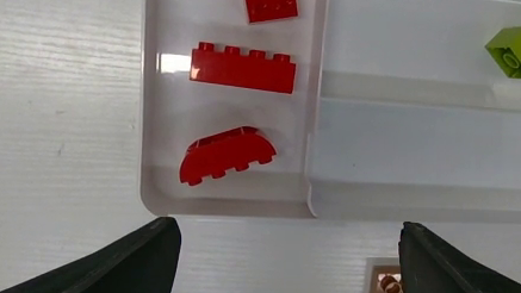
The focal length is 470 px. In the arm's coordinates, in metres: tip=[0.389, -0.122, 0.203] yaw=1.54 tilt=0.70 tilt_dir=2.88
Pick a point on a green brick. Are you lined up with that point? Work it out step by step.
Green brick: at (519, 51)
Where the gripper would land if lowered straight down: (248, 154)
Gap right in the image ~ 0.181 m
Gap up in the image ~ 0.068 m
Image right, in the arm's axes = (cos(yaw), sin(yaw)) = (cos(1.54), sin(1.54)) = (0.031, 1.000)
Image up, in the arm's axes = (-sin(yaw), cos(yaw)) = (-1.000, 0.031)
Move = gap right * image right + gap up * image up = 0.181 * (0.031, 1.000) + 0.068 * (-1.000, 0.031) = (-0.062, 0.183) m
Target = tip + move = (0.389, -0.122) + (-0.062, 0.183) = (0.327, 0.061) m
Distance to move = sqrt((-0.062)**2 + 0.183**2) = 0.193 m
Lined up (within 0.02 m)? 0.193 >= 0.02, so no
